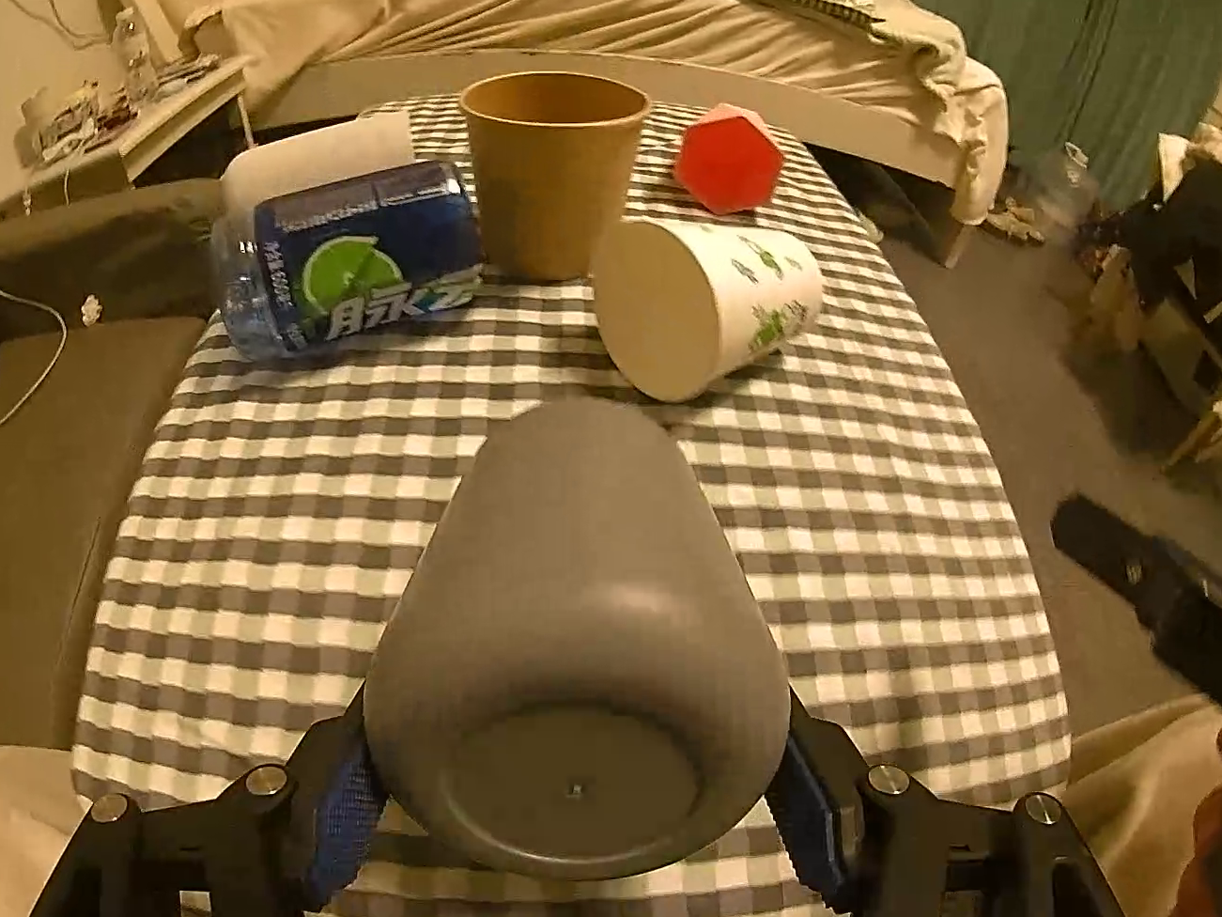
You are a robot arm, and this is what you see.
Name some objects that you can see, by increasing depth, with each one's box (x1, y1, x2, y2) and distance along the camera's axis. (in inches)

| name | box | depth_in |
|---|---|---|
| blue plastic bottle | [211, 162, 483, 362] | 7.5 |
| white paper cup | [591, 218, 823, 402] | 7.5 |
| brown paper cup | [460, 72, 650, 281] | 7.9 |
| white cylinder | [222, 111, 414, 218] | 8.8 |
| red hexagonal box | [674, 104, 783, 214] | 11.2 |

